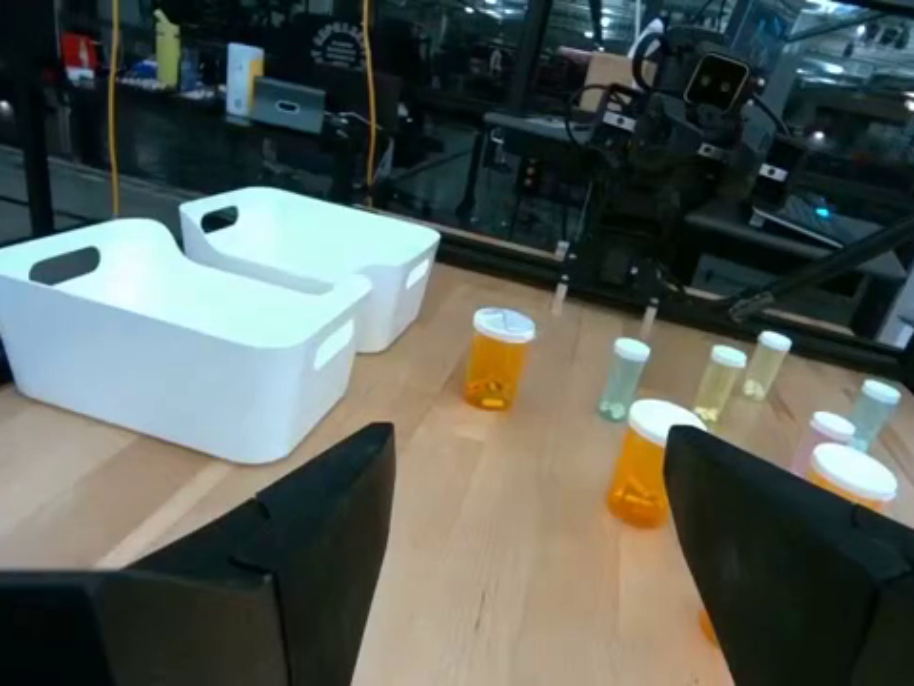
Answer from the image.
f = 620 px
TCP to the white cap at (501, 324) along tool axis	13.0 inches
TCP correction for the orange bottle at (636, 502)	right by 3.4 inches; down by 6.2 inches
fingertip distance (the white bin at (193, 353))	10.6 inches
gripper advance to level with the orange bottle at (636, 502)	8.7 inches
